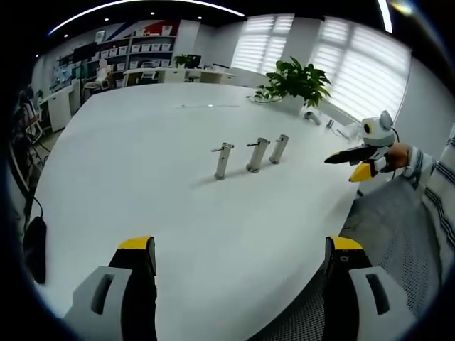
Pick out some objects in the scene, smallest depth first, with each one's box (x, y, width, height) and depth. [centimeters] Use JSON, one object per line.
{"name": "silver metal faucet", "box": [211, 143, 24, 37], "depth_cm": 21.2}
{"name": "white office desk", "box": [36, 83, 322, 258], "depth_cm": 22.4}
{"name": "silver metal faucet", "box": [246, 138, 24, 35], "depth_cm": 28.1}
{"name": "silver metal faucet", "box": [269, 134, 20, 31], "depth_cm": 32.4}
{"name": "green potted plant", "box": [254, 57, 77, 53], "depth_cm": 69.3}
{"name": "white office desk", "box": [123, 67, 114, 19], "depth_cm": 300.9}

